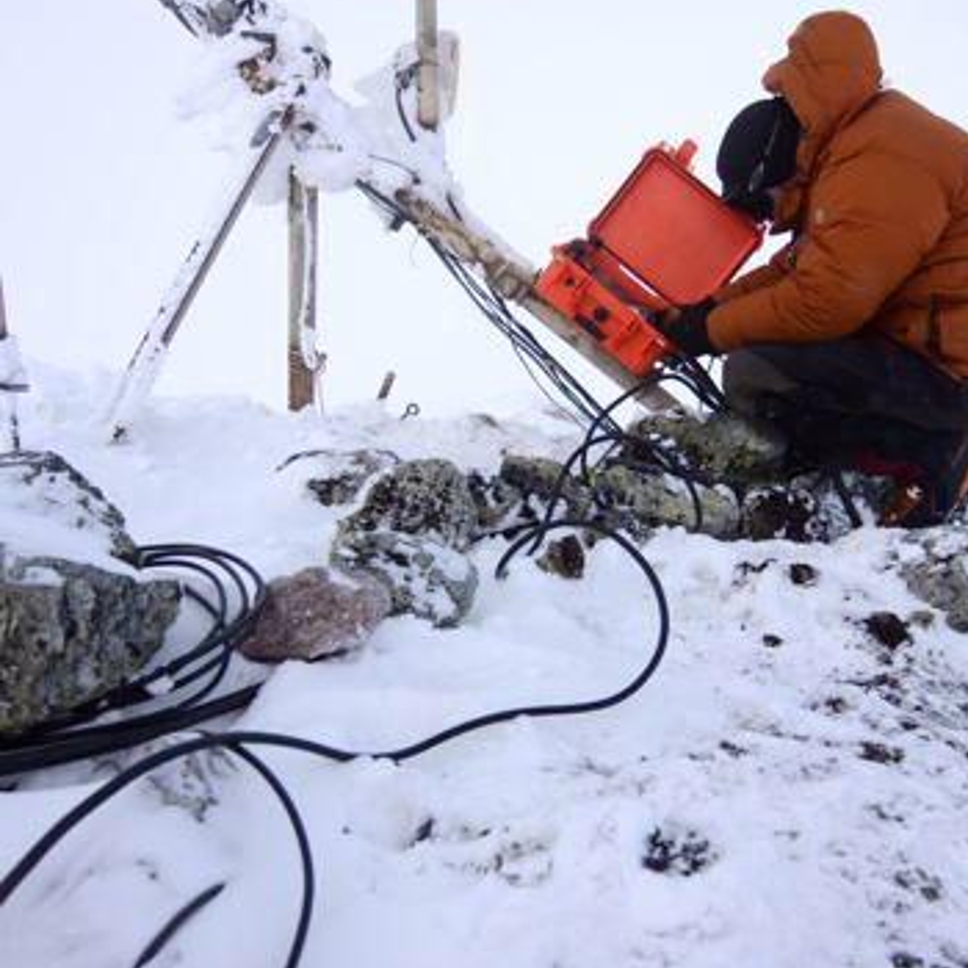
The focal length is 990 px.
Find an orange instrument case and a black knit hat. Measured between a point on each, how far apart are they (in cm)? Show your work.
Orange instrument case: at (648, 258), depth: about 212.7 cm
Black knit hat: at (759, 156), depth: about 193.6 cm
Difference across the image: about 24.9 cm
Depth difference = 212.7 - 193.6 = 19.1 cm
Total distance = sqrt(difference across the image^2 + depth difference^2) = sqrt(24.9^2 + 19.1^2) = 31.4 cm
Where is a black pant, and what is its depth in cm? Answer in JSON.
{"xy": [858, 399], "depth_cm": 191.5}
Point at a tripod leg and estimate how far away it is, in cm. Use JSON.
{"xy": [186, 291], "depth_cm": 207.8}
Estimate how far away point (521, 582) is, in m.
1.506
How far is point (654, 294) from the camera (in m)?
2.148
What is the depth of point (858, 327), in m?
1.864
